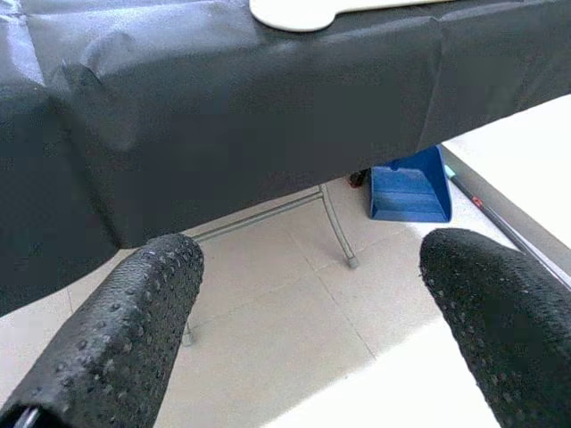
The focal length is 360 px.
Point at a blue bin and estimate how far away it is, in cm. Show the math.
Location: (425, 195)
Opposite edges: (371, 184), (448, 184)
Span in pixels = 448 - 371 = 77 px
Physical span: about 20.0 cm
Depth = focal length * physical span / span in pixels = 360 * 20.0 / 77 = 93.5 cm
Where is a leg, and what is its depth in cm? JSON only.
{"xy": [351, 258], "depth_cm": 95.2}
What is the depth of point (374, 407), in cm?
75.0
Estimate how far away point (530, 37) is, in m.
0.372
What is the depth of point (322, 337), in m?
0.835
